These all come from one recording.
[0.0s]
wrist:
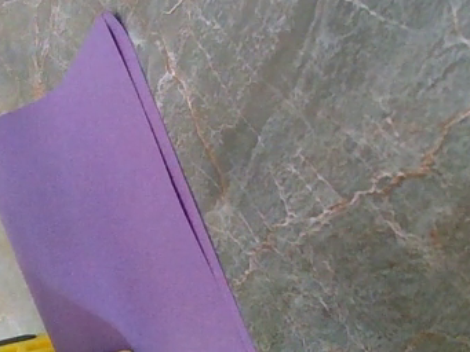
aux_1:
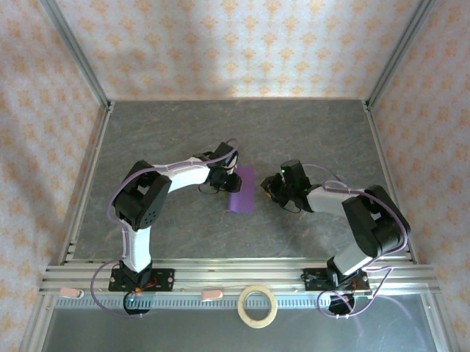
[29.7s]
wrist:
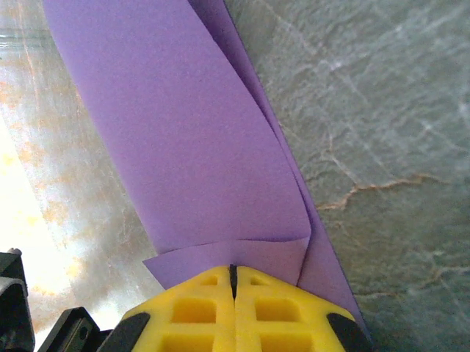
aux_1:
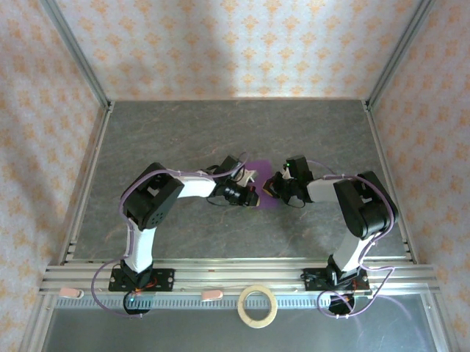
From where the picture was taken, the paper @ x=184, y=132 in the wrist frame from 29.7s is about 87 mm away.
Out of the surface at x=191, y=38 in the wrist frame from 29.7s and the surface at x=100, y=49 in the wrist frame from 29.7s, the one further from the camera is the surface at x=100, y=49 in the wrist frame from 29.7s.
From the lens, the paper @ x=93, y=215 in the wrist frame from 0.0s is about 176 mm away.
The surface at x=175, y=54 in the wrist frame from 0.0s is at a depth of 130 mm.
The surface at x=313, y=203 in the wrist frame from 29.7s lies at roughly 63 mm from the camera.
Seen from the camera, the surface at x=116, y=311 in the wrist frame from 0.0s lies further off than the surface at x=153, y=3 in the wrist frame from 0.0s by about 47 mm.
